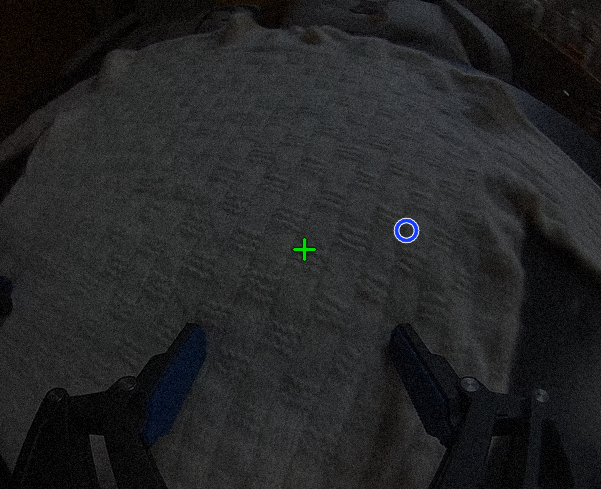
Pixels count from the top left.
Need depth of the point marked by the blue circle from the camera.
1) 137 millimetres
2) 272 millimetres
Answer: 1)
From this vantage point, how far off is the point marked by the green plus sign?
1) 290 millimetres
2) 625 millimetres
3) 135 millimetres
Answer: 3)
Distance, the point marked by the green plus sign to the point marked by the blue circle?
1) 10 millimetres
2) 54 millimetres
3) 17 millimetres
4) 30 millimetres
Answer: 2)
